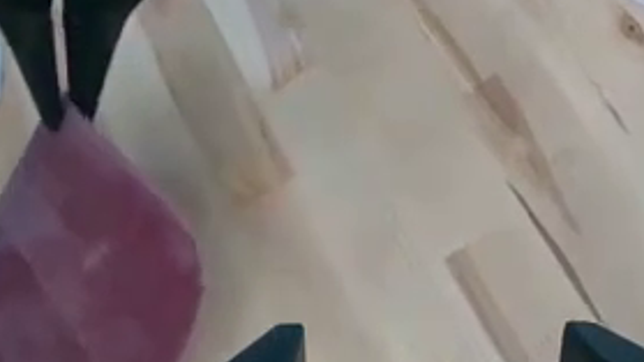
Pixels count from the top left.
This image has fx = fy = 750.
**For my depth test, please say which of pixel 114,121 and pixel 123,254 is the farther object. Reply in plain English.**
In terms of distance to the camera, between pixel 114,121 and pixel 123,254 the larger belongs to pixel 114,121.

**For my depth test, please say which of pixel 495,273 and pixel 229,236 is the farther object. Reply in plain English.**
In terms of distance to the camera, between pixel 495,273 and pixel 229,236 the larger belongs to pixel 229,236.

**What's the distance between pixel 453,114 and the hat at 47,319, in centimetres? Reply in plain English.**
A string stretched from pixel 453,114 to the hat at 47,319 would measure 22.7 cm.

